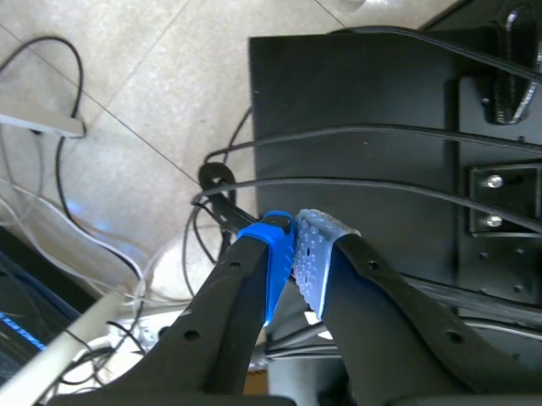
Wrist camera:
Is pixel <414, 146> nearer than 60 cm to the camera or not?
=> yes
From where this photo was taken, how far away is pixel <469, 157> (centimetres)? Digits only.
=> 28.1
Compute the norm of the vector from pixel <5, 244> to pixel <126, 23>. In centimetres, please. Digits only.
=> 51.2
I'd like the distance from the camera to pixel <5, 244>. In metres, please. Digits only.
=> 0.714
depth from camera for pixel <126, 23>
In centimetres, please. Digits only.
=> 73.2
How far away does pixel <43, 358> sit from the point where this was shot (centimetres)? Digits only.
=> 51.7
